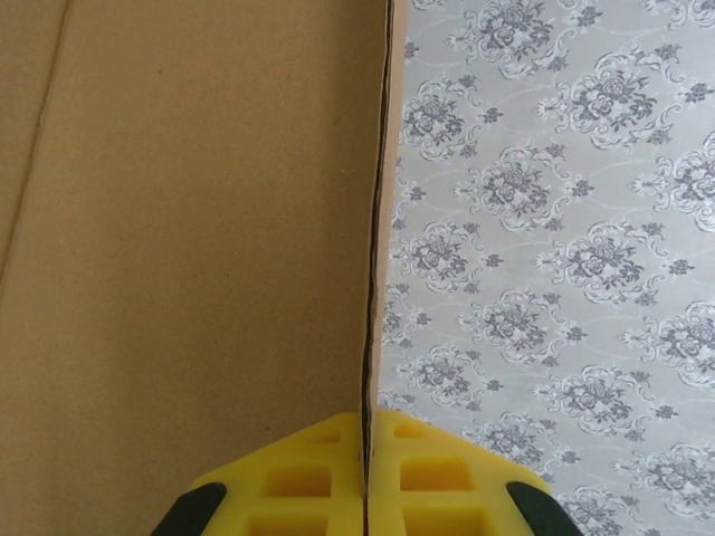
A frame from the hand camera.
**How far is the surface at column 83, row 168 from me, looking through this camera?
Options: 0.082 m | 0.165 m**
0.165 m

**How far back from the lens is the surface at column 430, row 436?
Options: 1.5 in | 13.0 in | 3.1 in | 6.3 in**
3.1 in

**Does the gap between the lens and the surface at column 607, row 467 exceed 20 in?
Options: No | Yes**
No

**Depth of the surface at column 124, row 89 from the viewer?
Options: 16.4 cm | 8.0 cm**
16.4 cm

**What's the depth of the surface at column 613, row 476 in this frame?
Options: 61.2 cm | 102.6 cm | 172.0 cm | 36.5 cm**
36.5 cm

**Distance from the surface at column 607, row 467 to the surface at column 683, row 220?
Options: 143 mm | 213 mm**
213 mm

